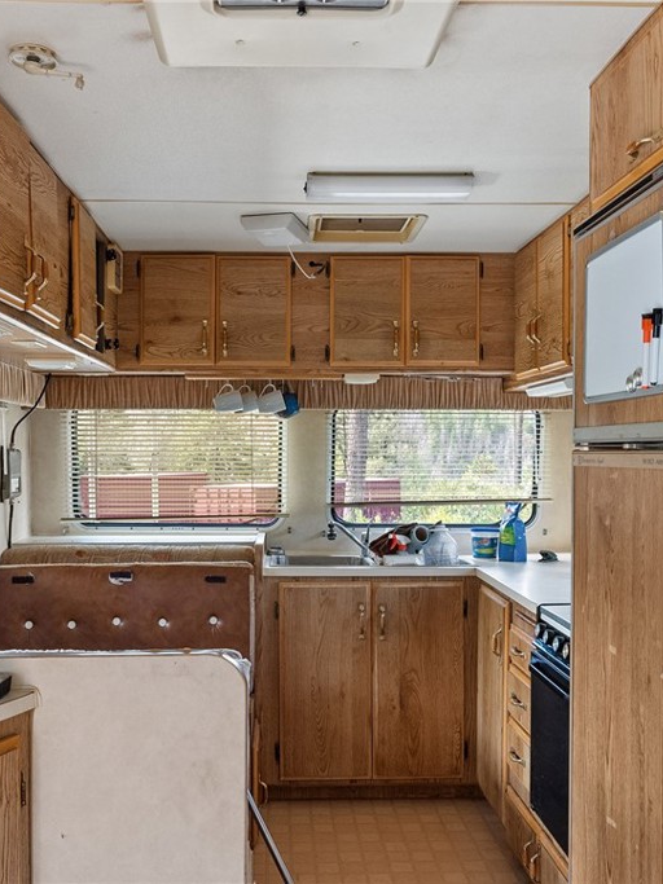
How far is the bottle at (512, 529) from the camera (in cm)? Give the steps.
Edges: (512, 504), (512, 562)
Physical span ≈ 21.6 cm
Span in the image = 562 - 504 = 58 px
Focal length ≈ 880 px
Depth = focal length × physical span / span in the image = 880 × 21.6 / 58 = 327.7 cm
